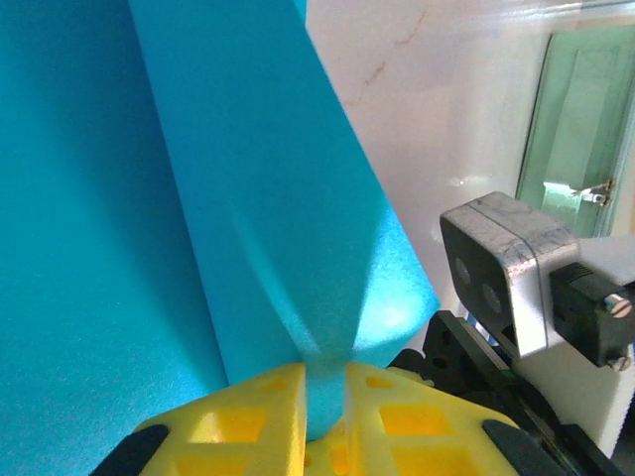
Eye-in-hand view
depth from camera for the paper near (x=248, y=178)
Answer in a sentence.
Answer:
In this image, the depth of the paper near (x=248, y=178) is roughly 78 millimetres.
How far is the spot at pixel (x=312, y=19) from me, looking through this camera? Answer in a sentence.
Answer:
The image puts the spot at pixel (x=312, y=19) at a depth of 117 millimetres.
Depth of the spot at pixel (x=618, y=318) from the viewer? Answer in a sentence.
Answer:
The image puts the spot at pixel (x=618, y=318) at a depth of 103 millimetres.
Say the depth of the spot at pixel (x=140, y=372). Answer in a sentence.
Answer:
In this image, the depth of the spot at pixel (x=140, y=372) is roughly 93 millimetres.
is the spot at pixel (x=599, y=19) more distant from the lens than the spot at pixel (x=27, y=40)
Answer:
Yes.
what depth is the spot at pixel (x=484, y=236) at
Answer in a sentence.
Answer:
From the lens, the spot at pixel (x=484, y=236) is about 121 millimetres away.
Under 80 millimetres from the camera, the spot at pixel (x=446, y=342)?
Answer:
No.
